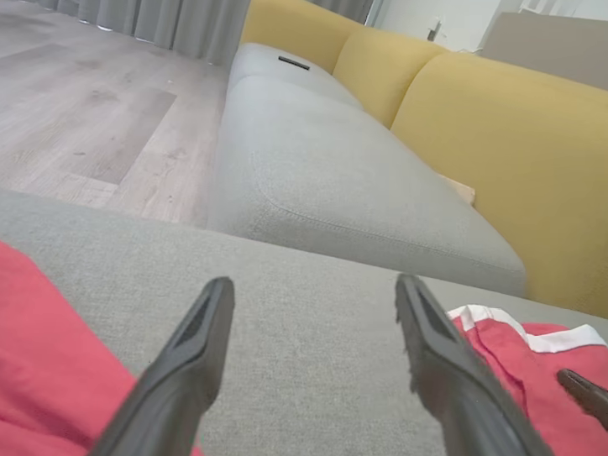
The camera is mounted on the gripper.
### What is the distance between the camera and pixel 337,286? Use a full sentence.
The distance between the lens and pixel 337,286 is 378 millimetres.

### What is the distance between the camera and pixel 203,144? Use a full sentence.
The distance between the lens and pixel 203,144 is 1690 millimetres.

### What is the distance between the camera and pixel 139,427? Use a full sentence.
The distance between the lens and pixel 139,427 is 65 millimetres.

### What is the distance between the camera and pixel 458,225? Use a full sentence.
The distance between the lens and pixel 458,225 is 748 millimetres.

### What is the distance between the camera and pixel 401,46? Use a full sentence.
The distance between the lens and pixel 401,46 is 1788 millimetres.

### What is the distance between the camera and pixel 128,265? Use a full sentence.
The distance between the lens and pixel 128,265 is 306 millimetres.

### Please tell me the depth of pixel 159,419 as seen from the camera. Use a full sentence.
Measured from the camera, pixel 159,419 is 67 millimetres away.

